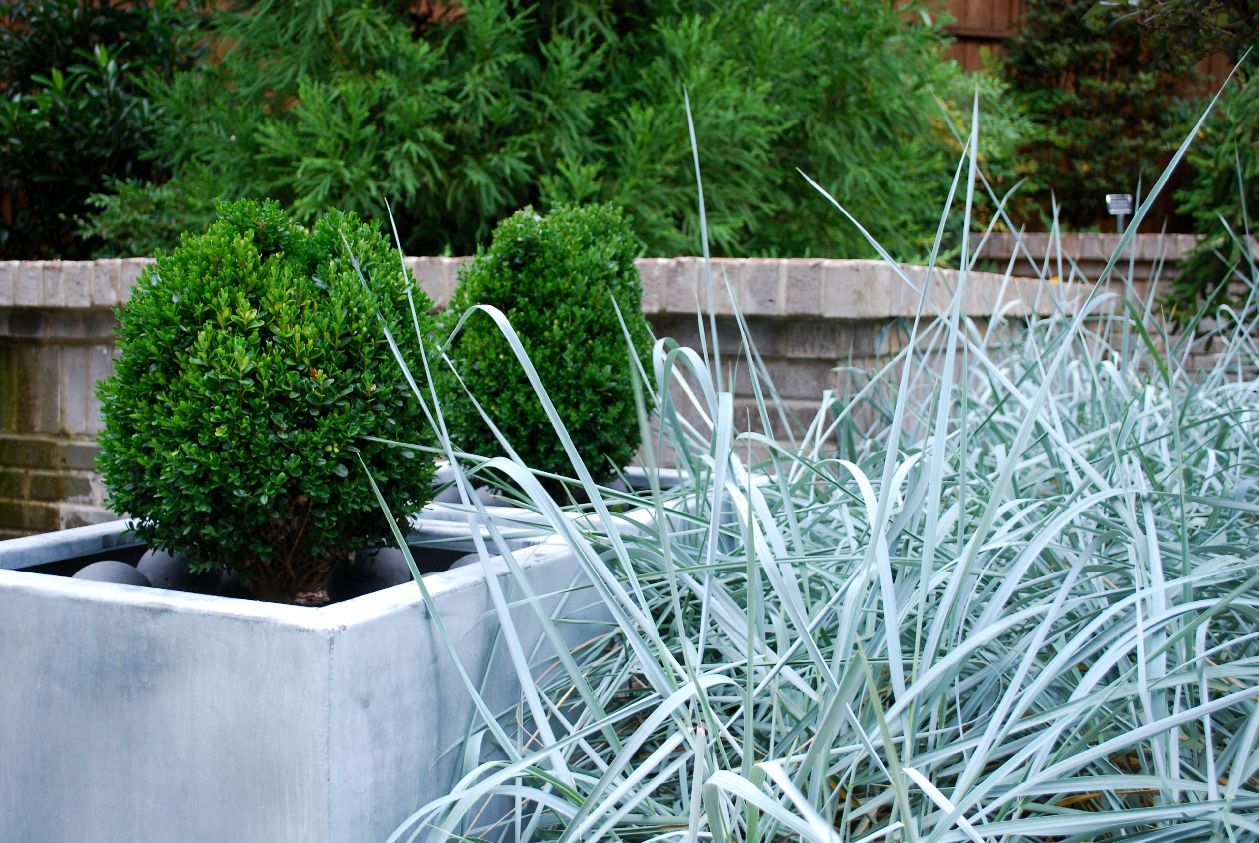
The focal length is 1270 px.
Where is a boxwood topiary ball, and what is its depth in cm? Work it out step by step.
Location: (268, 400)
Endpoints: (242, 582), (284, 212)
Size in pixels = √((284 − 242)² + (582 − 212)²) = 372 px
Actual size ≈ 48.0 cm
Distance = focal length × actual size ÷ size in pixels = 1270 × 48.0 ÷ 372 = 163.9 cm
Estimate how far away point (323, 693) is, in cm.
143.1
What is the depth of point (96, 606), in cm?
153.6
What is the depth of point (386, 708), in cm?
148.8
